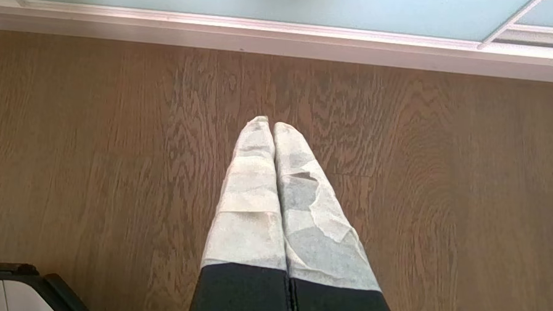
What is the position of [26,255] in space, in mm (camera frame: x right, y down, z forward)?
(-424, 170, 633)

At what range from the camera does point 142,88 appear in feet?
2.380

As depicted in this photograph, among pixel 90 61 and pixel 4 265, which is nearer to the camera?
pixel 4 265

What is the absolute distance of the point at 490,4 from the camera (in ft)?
2.055

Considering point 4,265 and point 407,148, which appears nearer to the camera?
point 4,265

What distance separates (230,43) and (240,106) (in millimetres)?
121

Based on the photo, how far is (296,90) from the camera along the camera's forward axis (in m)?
0.763

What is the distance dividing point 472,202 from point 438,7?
354 mm

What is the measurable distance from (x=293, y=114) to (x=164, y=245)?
0.333 meters

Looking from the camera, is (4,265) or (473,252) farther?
(473,252)

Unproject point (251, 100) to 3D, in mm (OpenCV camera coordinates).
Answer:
(-49, -103, 747)

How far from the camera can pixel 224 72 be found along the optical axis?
75.3cm

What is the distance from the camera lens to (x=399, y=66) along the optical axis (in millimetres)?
797

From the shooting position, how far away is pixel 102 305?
0.634m

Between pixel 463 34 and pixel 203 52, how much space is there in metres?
0.458

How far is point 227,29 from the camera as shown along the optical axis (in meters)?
0.711

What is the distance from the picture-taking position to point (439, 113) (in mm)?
788

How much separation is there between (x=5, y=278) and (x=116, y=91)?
0.408 meters

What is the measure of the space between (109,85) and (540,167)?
82.2cm

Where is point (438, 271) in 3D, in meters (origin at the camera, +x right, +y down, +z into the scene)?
(0.281, 0.202, 0.727)

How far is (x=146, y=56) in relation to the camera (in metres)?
0.741
